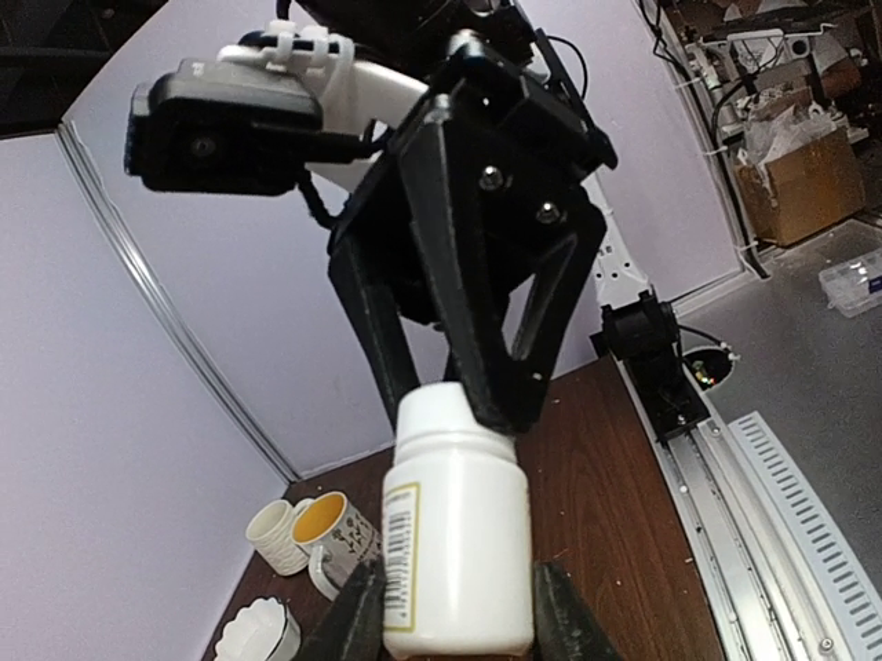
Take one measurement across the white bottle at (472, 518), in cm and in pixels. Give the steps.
True size: about 3.2 cm
Edge pixels: (382, 521), (531, 517)
Apparent size = sqrt((531 - 382)^2 + (521 - 517)^2) = 149 px
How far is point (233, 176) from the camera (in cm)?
11.9
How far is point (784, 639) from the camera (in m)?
0.24
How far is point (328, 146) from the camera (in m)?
0.13
